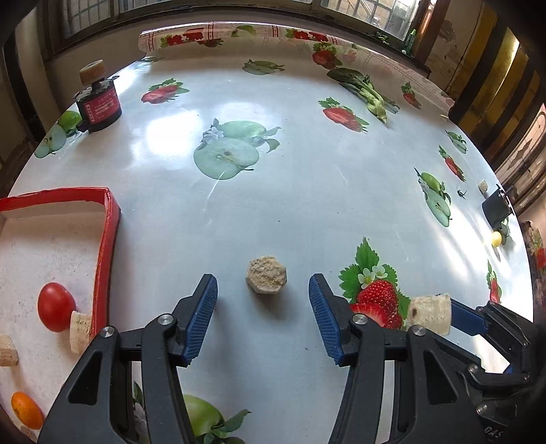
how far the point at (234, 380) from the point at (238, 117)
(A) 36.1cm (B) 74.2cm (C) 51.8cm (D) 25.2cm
(D)

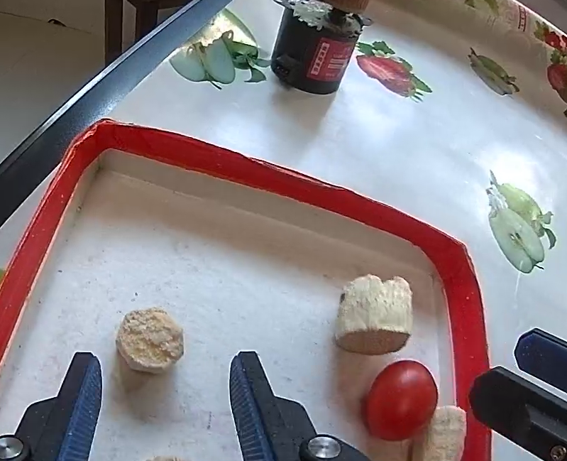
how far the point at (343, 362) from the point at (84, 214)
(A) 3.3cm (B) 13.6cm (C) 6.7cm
(B)

